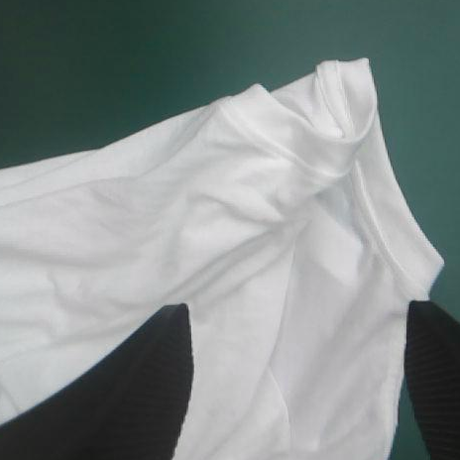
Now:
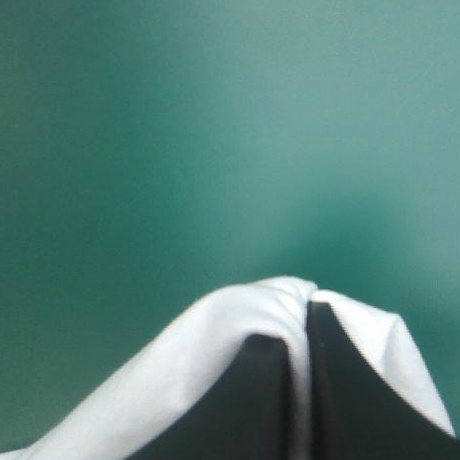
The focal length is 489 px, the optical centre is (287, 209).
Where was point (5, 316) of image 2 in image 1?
[171, 81]
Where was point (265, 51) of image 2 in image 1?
out of view
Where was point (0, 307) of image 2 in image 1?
[169, 76]
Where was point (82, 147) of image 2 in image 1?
out of view
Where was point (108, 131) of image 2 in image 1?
out of view
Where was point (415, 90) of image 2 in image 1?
out of view
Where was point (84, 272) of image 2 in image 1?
[221, 59]
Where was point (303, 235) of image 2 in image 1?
[351, 47]
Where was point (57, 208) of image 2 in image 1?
[209, 23]
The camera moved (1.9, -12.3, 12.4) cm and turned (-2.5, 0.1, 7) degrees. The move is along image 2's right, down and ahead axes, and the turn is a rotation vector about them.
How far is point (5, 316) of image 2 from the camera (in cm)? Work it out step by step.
In image 1: (171, 81)
Lens distortion: small
With the camera's turn undone = (171, 81) rotated by (2.5, -0.1, -7) degrees = (152, 73)
Parallax in y = 73 - 316 = -243 px
Pixels from centre = 73 - 209 = -136 px
Depth = (focal length × move down - pixels from centre × move ahead) / parallax = (489 × (-12.3) - (-136) × 12.4) / (-243) = (-6014.7 - (-1686.4)) / (-243) = -4328.3 / (-243) = 17.8 cm
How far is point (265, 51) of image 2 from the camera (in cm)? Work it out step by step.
In image 1: out of view, so can't triangulate
Depth ≈ 17.2 cm
